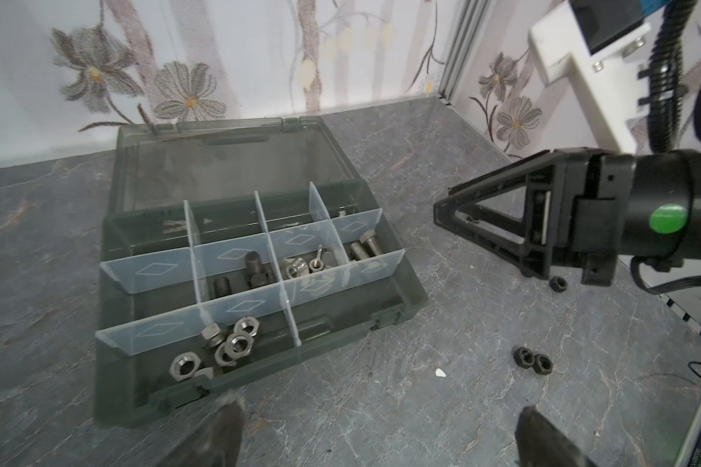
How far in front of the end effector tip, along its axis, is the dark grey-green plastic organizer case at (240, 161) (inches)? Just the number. 15.5
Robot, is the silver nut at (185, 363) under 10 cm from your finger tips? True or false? false
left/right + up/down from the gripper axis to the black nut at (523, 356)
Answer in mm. right by 185; down by 184
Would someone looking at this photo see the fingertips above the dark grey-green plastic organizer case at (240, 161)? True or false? false
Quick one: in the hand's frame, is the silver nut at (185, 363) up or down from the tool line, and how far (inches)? down by 4.8
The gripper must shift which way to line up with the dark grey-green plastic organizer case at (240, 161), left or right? left
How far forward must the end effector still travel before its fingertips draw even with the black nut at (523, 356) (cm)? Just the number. 20.8
